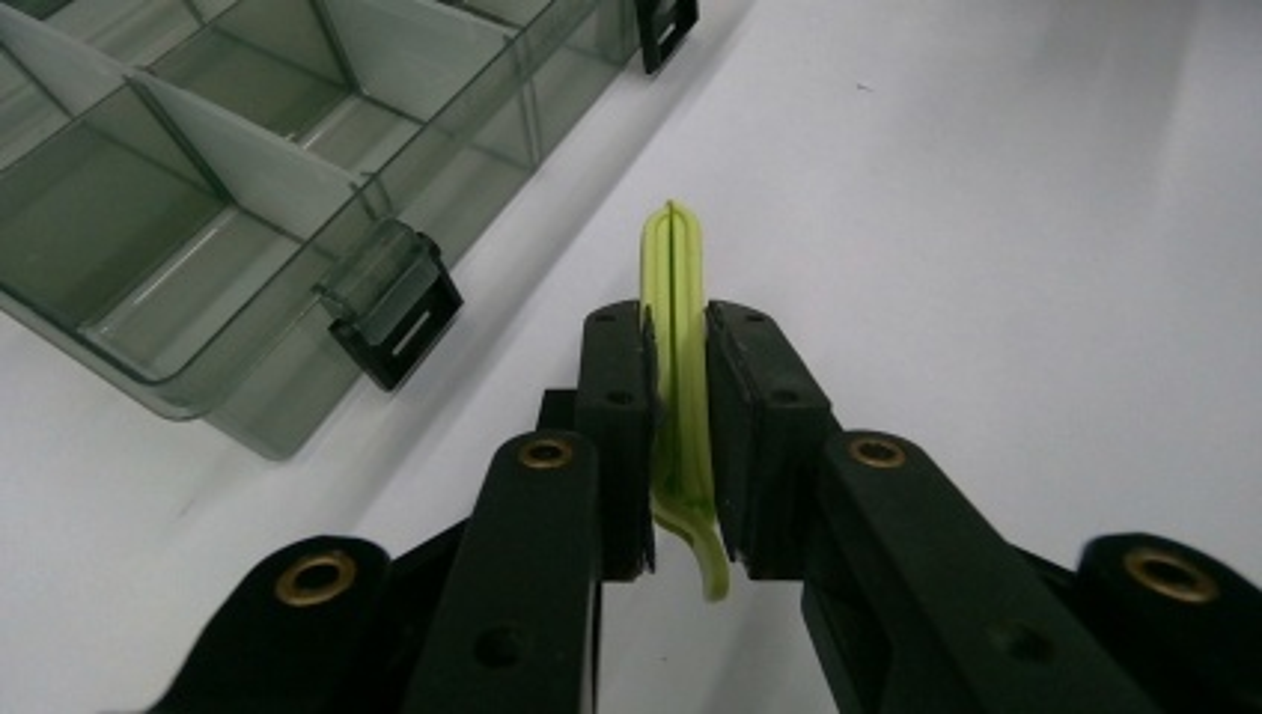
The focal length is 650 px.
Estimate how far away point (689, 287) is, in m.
0.099
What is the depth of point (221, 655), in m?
0.051
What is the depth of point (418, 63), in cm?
16.4
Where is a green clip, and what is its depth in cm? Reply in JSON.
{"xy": [671, 296], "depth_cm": 9.9}
